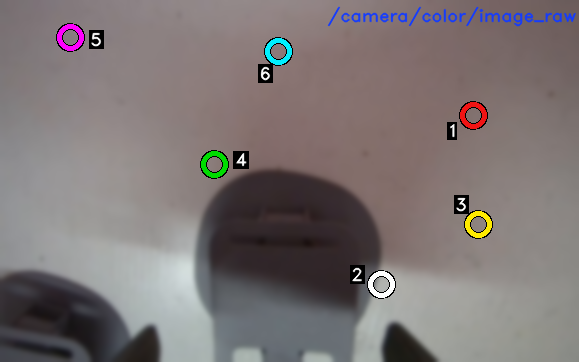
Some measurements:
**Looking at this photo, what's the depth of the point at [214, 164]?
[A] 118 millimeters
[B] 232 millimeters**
[A] 118 millimeters

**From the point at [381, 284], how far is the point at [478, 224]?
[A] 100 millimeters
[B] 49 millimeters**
[B] 49 millimeters

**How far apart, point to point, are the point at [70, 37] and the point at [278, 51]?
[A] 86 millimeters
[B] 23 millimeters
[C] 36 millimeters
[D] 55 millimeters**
[A] 86 millimeters

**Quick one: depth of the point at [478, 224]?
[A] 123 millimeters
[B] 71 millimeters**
[A] 123 millimeters

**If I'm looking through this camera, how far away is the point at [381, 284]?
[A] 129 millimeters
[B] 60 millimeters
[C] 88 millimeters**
[A] 129 millimeters

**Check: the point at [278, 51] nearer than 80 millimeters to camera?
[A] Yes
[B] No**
[B] No

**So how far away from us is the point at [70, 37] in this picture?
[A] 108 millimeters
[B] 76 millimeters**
[A] 108 millimeters

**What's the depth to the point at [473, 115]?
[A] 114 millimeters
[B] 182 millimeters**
[A] 114 millimeters

